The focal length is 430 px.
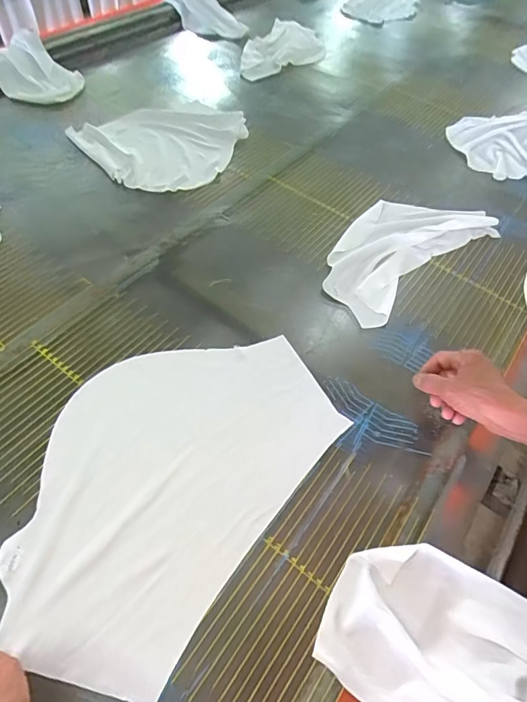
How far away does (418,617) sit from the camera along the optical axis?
409 mm

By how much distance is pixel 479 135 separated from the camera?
1.009 metres

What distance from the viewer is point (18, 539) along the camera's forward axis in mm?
418

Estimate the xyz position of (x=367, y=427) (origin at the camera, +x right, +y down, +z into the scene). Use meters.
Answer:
(0.124, 0.092, 0.513)

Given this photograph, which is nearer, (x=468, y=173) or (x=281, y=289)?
(x=281, y=289)

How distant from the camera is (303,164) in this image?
815 mm

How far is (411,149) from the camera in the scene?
86.5cm

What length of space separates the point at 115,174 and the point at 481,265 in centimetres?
63.6

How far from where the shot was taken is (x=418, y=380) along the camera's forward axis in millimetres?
539

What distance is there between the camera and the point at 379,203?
2.471ft

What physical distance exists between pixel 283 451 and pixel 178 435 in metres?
0.120

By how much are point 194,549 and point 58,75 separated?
38.38 inches

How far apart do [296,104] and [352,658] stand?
3.206 ft

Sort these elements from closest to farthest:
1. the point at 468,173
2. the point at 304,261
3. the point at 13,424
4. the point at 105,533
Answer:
the point at 105,533 < the point at 13,424 < the point at 304,261 < the point at 468,173

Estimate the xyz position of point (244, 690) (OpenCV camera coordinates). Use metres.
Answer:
(-0.017, 0.290, 0.368)

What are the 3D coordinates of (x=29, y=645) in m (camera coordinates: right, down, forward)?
(-0.201, 0.253, 0.370)

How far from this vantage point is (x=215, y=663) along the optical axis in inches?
14.80

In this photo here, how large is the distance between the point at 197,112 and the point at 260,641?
0.903m

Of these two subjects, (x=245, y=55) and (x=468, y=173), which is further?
(x=245, y=55)

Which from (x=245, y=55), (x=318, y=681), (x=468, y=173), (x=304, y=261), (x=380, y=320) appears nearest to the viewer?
(x=318, y=681)

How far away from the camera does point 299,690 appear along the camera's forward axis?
373 millimetres

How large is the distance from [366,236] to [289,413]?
34.8cm
